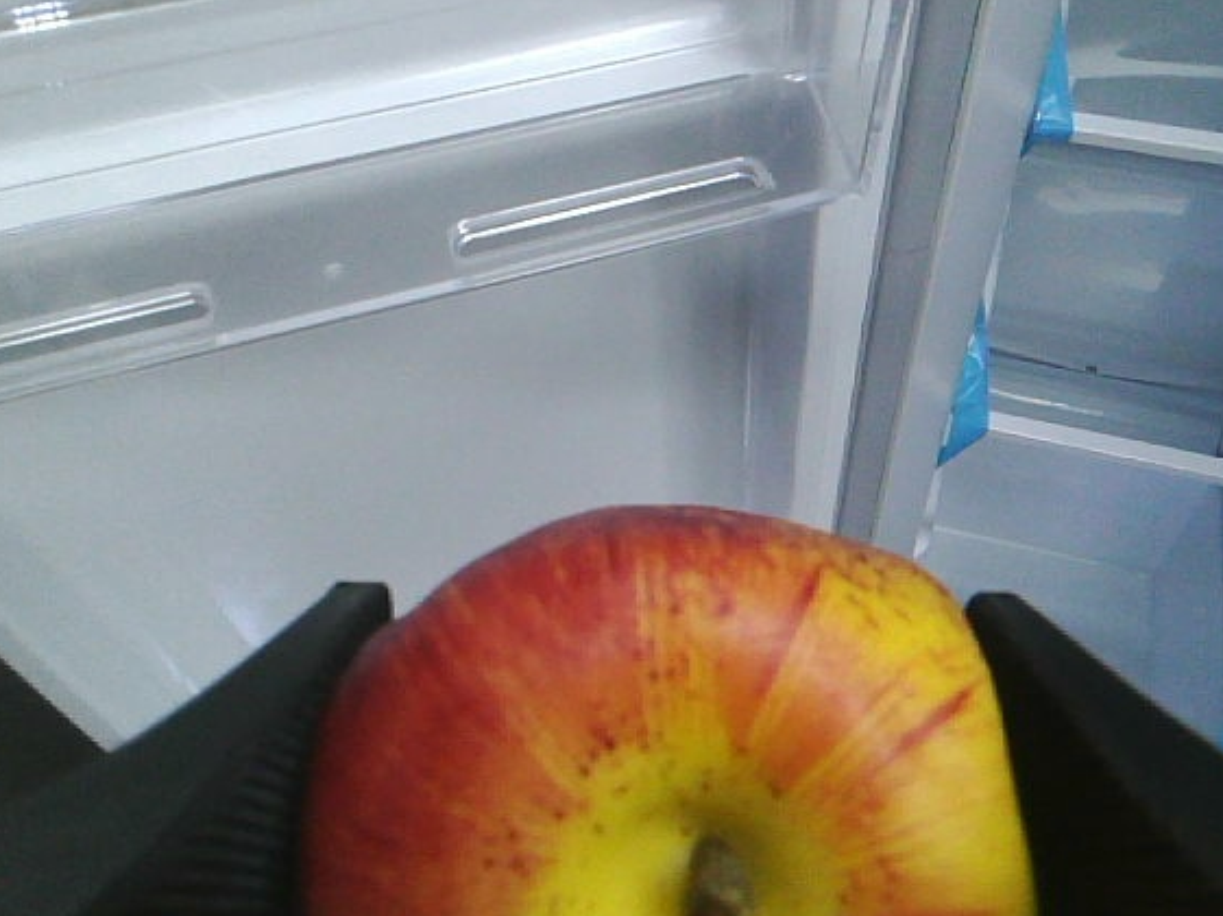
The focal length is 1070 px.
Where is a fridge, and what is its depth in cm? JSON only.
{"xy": [419, 234], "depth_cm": 26.5}
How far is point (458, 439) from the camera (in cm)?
42.3
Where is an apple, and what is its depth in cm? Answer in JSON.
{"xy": [668, 731], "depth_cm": 9.0}
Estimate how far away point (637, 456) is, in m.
0.471
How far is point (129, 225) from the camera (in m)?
0.266
